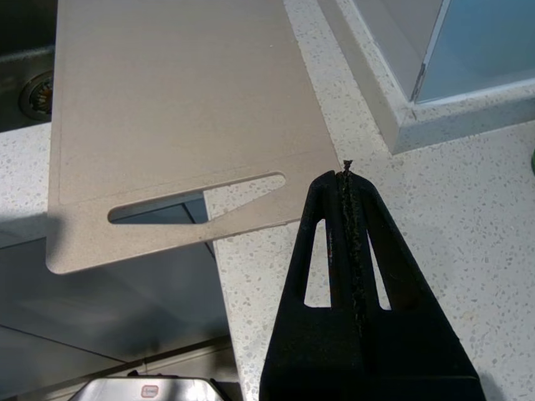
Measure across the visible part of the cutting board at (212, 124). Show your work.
Real size ≈ 26.0 cm
Endpoints: (51, 124), (326, 124)
Apparent size = 326 - 51 = 275 px
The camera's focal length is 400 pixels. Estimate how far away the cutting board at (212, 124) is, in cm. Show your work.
Distance from the camera = focal length · real size / apparent size = 400 · 26.0 / 275 = 37.8 cm
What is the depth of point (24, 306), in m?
0.517
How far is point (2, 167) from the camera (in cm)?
36.2
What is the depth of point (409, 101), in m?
0.325
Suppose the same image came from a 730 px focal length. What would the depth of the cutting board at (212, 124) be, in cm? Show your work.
Distance from the camera = focal length · real size / apparent size = 730 · 26.0 / 275 = 69.0 cm
